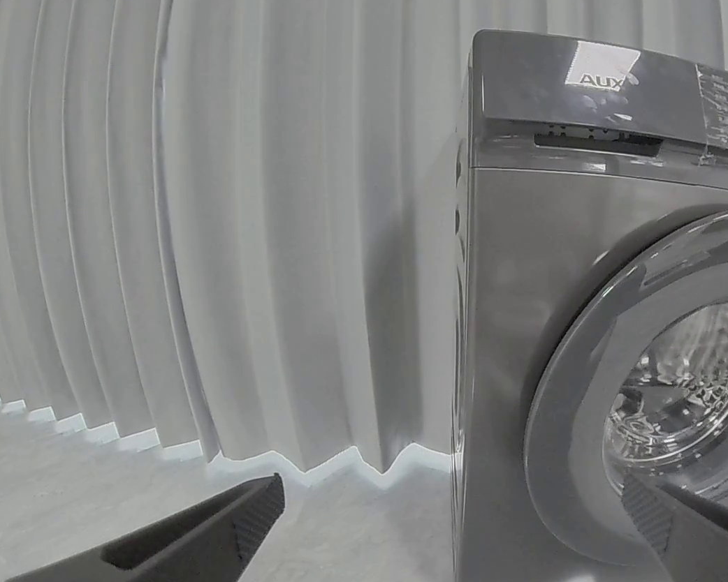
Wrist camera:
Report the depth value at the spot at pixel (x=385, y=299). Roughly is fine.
79 cm

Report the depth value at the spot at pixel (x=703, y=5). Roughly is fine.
45 cm

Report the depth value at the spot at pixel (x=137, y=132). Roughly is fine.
80 cm

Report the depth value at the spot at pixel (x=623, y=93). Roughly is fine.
24 cm

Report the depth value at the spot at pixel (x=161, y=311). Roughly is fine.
92 cm

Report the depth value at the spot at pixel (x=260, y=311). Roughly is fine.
83 cm

